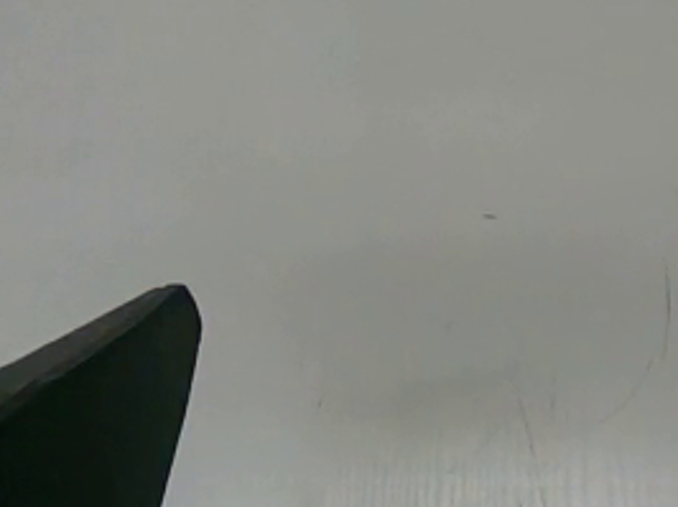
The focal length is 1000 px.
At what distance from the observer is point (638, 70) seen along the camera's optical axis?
1.671ft

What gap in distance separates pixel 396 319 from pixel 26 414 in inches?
15.03

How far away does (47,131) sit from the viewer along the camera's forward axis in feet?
1.78

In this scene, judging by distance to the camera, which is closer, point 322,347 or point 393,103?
point 322,347

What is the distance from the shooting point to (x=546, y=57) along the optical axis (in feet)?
1.70

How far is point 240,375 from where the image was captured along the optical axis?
48.2cm

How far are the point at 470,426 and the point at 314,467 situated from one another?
72mm

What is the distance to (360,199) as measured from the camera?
0.51 metres

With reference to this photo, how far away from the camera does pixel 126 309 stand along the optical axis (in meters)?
0.14

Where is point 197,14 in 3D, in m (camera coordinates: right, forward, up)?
(-0.077, 0.558, 0.133)

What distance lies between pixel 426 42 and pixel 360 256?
0.416 feet

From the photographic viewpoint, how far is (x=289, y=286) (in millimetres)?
494

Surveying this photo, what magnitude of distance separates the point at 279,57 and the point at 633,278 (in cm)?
22.2

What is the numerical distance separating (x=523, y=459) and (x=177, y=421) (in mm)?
325

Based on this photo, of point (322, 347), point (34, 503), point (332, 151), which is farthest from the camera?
point (332, 151)

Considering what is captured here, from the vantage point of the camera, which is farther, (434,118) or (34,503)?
(434,118)

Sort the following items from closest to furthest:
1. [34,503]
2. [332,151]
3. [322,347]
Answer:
[34,503]
[322,347]
[332,151]

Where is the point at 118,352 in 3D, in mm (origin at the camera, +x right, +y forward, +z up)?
(-26, 126, -12)

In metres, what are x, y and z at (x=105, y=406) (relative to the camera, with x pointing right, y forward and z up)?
(-0.027, 0.123, -0.018)

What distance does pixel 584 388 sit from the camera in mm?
456

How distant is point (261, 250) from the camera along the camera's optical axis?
50.2 cm

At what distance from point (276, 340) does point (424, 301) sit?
2.85 inches
